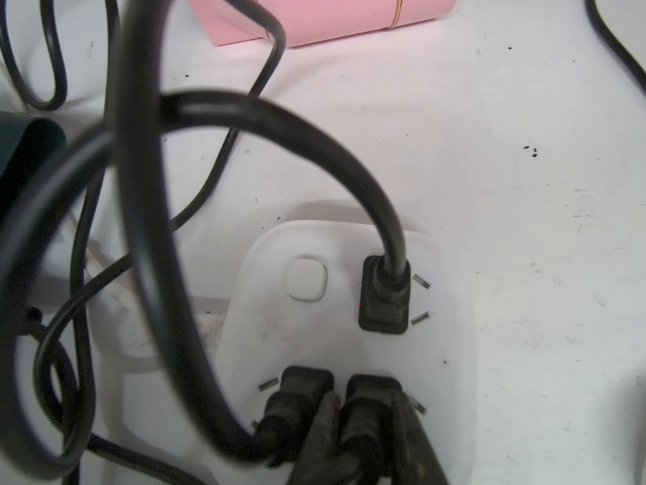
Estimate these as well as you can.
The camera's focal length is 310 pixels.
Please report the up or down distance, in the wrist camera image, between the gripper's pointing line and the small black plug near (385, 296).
18 millimetres up in the tool frame.
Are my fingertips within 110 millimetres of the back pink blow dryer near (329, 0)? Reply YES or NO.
NO
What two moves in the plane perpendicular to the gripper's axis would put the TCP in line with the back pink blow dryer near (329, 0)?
Shift 18 millimetres to the left and 117 millimetres up.
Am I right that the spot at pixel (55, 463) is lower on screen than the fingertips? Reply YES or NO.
YES.
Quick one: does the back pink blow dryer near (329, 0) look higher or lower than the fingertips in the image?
The back pink blow dryer near (329, 0) is higher in the image.
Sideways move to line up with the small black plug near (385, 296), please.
That's 8 millimetres to the right.
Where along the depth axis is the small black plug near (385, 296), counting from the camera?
112 millimetres.
